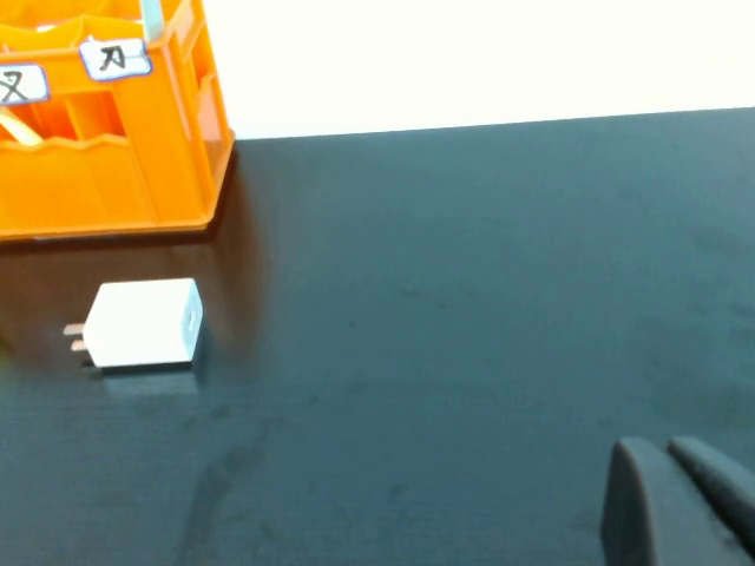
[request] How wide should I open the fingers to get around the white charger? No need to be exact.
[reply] To fit around the white charger, the fingers should spread 69 mm.
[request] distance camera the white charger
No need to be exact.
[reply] Seen from the camera, the white charger lies at a depth of 404 mm.
